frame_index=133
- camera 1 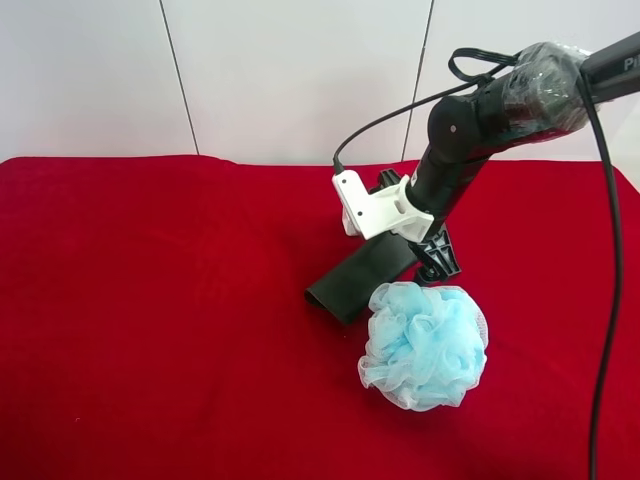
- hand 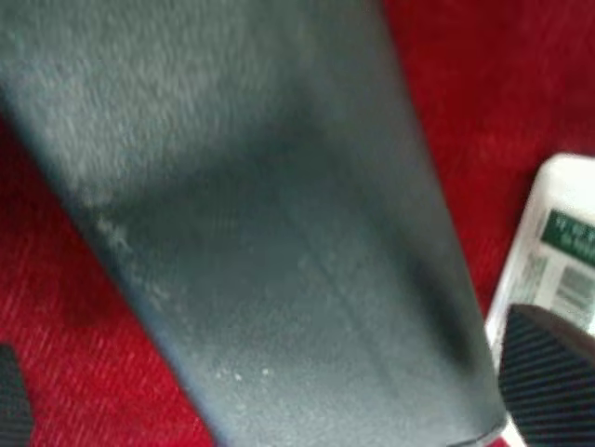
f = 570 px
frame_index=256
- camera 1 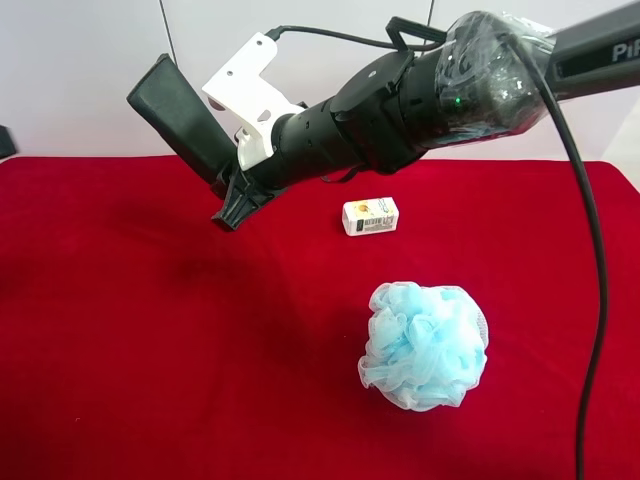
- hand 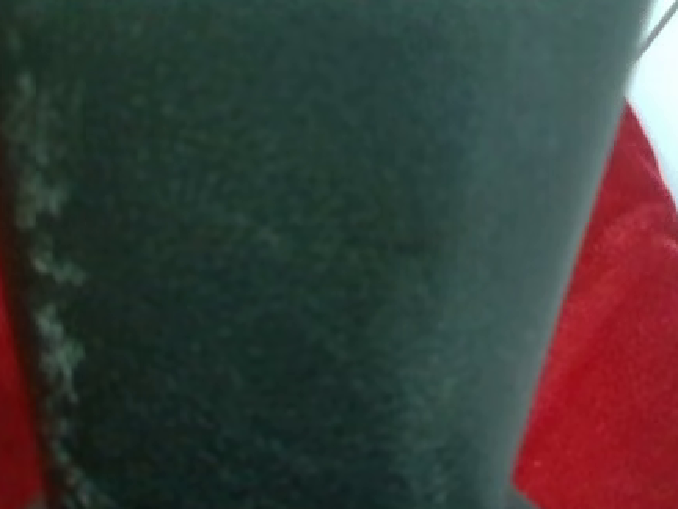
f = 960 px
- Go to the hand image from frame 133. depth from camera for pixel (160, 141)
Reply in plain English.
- The photo places pixel (160, 141) at a depth of 10.6 cm.
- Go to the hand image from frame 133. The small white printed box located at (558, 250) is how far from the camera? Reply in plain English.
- Seen from the camera, the small white printed box located at (558, 250) lies at a depth of 14.5 cm.
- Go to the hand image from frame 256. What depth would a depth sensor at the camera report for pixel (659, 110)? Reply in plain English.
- Measured from the camera, pixel (659, 110) is 39.1 cm away.
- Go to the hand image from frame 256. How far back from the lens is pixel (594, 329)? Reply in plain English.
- Looking through the camera, pixel (594, 329) is about 28.8 cm away.
